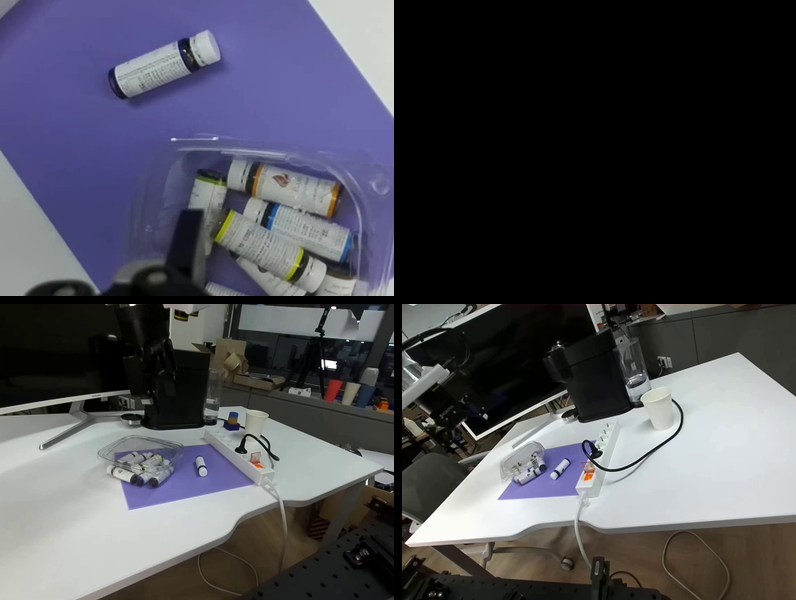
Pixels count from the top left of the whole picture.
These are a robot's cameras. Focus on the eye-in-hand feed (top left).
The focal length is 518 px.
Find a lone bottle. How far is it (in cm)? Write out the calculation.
Pixel: (152, 70)
Edges: (111, 87), (217, 43)
Apparent size = √((217 - 111)² + (87 - 43)²) = 115 px
True size ≈ 8.0 cm
Depth = focal length · true size / apparent size = 518 · 8.0 / 115 = 36.0 cm
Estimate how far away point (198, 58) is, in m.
0.349
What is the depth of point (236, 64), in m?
0.367
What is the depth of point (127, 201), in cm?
39.7
